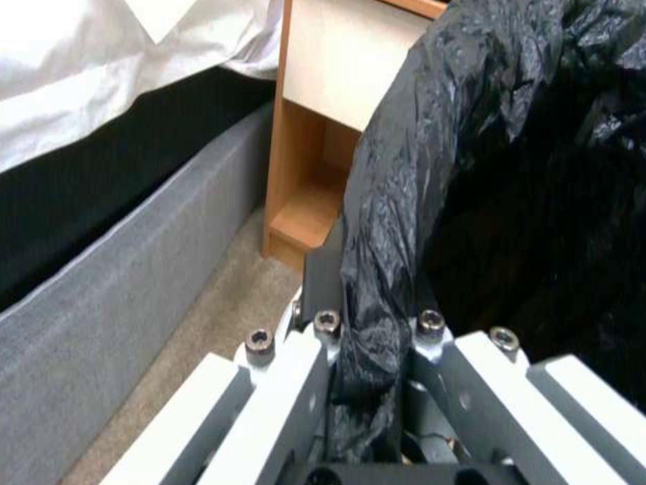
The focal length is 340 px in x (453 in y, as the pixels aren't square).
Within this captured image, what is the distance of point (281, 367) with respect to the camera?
0.08 meters

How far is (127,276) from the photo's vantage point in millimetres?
420

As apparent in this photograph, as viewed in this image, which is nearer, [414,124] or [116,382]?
[414,124]

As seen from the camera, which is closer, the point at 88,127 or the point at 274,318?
the point at 88,127

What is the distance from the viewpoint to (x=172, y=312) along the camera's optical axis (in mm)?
548

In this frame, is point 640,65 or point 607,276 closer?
point 640,65

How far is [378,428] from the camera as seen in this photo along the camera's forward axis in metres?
0.09

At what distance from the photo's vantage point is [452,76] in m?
0.12

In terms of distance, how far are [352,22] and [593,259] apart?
397 millimetres

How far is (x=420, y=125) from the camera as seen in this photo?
0.367 ft

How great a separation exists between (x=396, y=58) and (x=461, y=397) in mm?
461

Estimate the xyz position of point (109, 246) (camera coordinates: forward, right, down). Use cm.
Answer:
(41.7, -26.4, 0.4)

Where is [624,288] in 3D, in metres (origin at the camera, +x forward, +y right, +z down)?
(0.174, 0.159, 0.018)

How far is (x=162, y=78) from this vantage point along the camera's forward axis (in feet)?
1.24

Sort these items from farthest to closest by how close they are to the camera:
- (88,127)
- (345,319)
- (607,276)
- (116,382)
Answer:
(116,382) > (88,127) > (607,276) > (345,319)

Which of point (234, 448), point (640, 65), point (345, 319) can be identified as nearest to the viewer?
point (234, 448)

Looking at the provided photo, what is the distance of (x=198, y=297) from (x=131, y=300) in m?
0.20

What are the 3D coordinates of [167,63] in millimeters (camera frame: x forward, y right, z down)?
(375, -173, -150)

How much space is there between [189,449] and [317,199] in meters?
0.75

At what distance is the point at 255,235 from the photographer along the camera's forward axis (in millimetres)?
781

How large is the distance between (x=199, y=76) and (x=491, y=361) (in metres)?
0.54

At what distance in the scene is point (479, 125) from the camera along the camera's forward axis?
13.4cm
